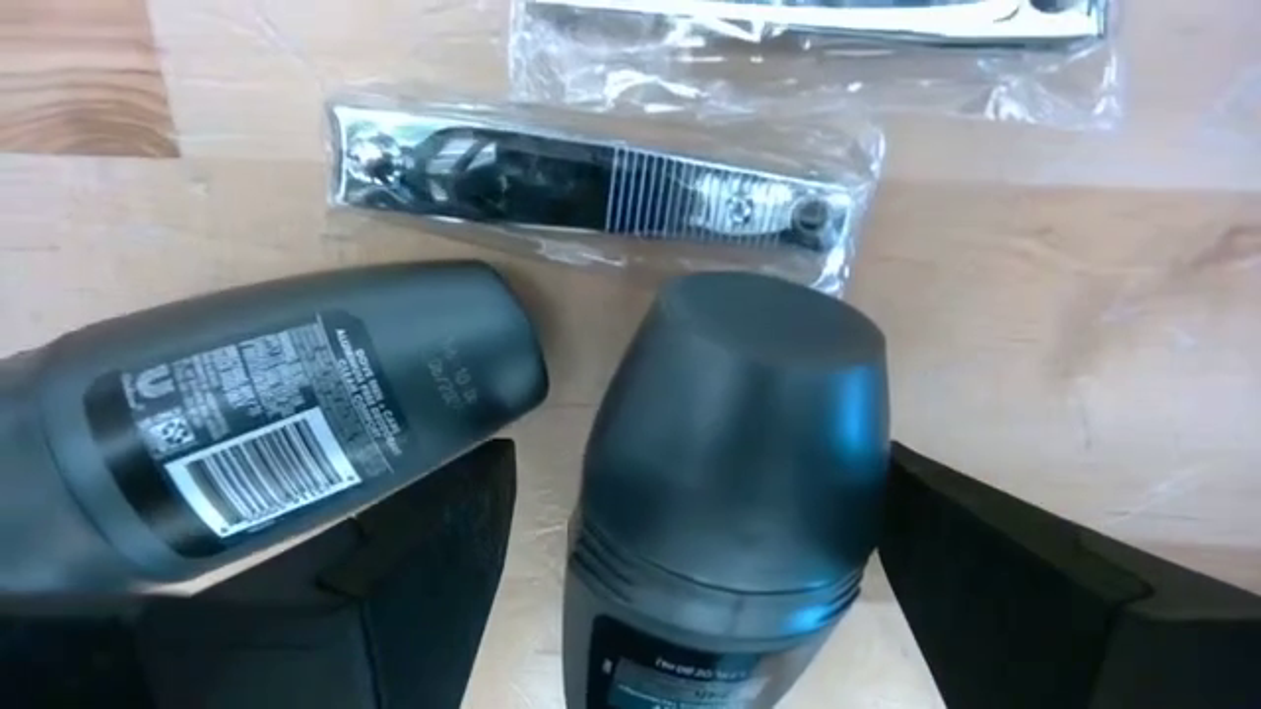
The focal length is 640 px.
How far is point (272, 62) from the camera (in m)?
0.10
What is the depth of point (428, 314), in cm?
9.9
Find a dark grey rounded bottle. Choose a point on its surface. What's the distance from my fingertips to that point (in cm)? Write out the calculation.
Where the fingertips would meet: at (692, 465), depth ≈ 10.9 cm
Dark grey rounded bottle: at (724, 524), depth ≈ 8.1 cm
Forward = object depth - fingertip depth = 8.1 - 10.9 = -2.8 cm
Right of the fingertips ≈ 0.1 cm
Down from the fingertips ≈ 0.3 cm
Straight-line distance = √(forward² + right² + down²) = √((-2.8)² + 0.1² + 0.3²) = 2.8 cm
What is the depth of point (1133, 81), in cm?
9.6
